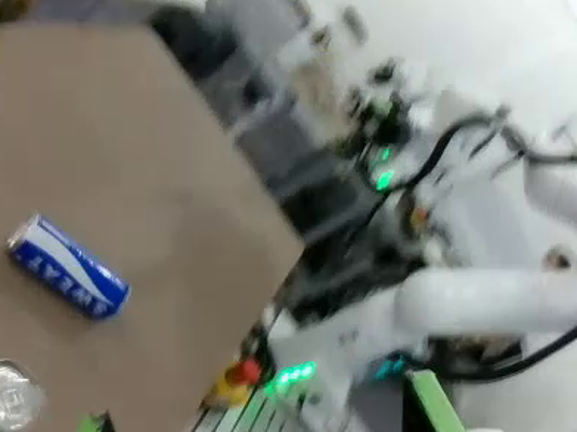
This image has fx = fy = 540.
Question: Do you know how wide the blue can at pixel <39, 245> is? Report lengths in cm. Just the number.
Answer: 5.5

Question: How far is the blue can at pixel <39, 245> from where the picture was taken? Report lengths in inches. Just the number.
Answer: 20.7

